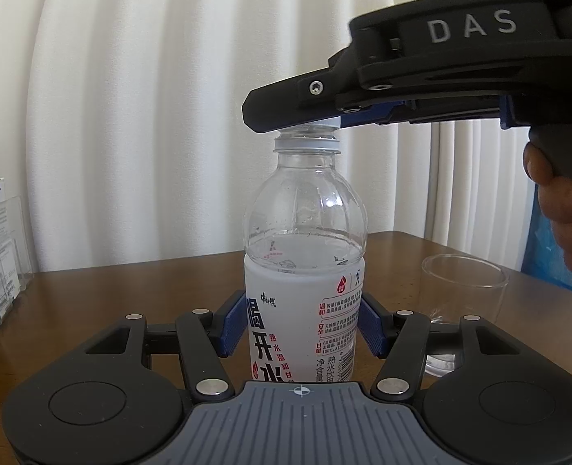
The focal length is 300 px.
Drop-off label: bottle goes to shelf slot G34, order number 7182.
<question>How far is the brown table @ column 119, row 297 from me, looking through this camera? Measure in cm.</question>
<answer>33 cm.</answer>
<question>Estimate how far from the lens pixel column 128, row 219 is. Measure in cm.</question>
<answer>45 cm.</answer>
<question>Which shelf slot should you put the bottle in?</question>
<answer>The bottle should go in shelf slot G34.</answer>
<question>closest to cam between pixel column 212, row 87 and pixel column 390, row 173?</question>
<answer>Pixel column 212, row 87.</answer>
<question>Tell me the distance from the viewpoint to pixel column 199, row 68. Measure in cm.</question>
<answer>44 cm.</answer>
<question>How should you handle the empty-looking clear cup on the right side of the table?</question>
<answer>Grip it gently and keep it upright, since it could crack or tip over.</answer>
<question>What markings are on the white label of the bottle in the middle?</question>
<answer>Black and red printed characters</answer>
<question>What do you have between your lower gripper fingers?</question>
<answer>A clear bottle with a white label is between my lower fingers.</answer>
